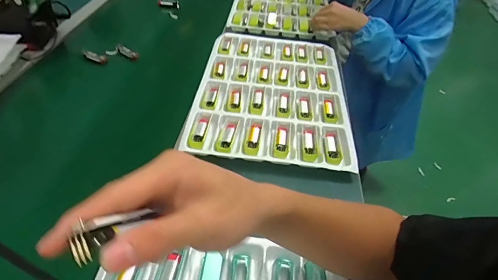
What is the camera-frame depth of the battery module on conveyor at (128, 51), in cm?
81.1
